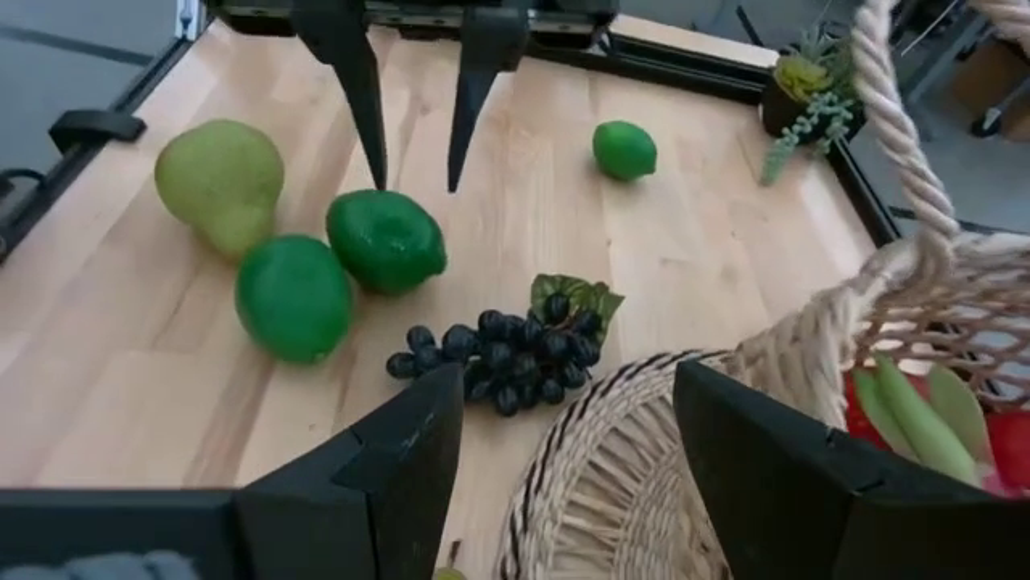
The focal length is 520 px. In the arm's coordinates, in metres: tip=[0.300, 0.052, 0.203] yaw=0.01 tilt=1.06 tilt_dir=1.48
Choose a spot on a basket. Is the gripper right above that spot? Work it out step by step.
Basket: pixel (605, 521)
Where the gripper would land: below the picture
Error right in the picture ≈ 0.080 m
Error up in the picture ≈ 0.036 m
Picture right, in the arm's axes = (cos(yaw), sin(yaw)) = (cos(0.01), sin(0.01)) = (1.000, 0.010)
Picture up, in the arm's axes = (-sin(yaw), cos(yaw)) = (-0.010, 1.000)
Move = error right · picture right + error up · picture up = 0.080 · (1.000, 0.010) + 0.036 · (-0.010, 1.000) = (0.080, 0.037) m
New position = tip + move = (0.300, 0.052) + (0.080, 0.037) = (0.380, 0.089) m
Distance to move = √(0.080² + 0.037²) = 0.088 m
Lined up (within 0.02 m)? 0.088 ≥ 0.02, so no
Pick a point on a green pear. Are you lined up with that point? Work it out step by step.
Green pear: pixel (219, 169)
Where the gripper would land: below the picture
Error right in the picture ≈ -0.180 m
Error up in the picture ≈ 0.219 m
Picture right, in the arm's axes = (cos(yaw), sin(yaw)) = (cos(0.01), sin(0.01)) = (1.000, 0.010)
Picture up, in the arm's axes = (-sin(yaw), cos(yaw)) = (-0.010, 1.000)
Move = error right · picture right + error up · picture up = -0.180 · (1.000, 0.010) + 0.219 · (-0.010, 1.000) = (-0.182, 0.217) m
New position = tip + move = (0.300, 0.052) + (-0.182, 0.217) = (0.118, 0.269) m
Distance to move = √((-0.182)² + 0.217²) = 0.283 m
Lined up (within 0.02 m)? 0.283 ≥ 0.02, so no
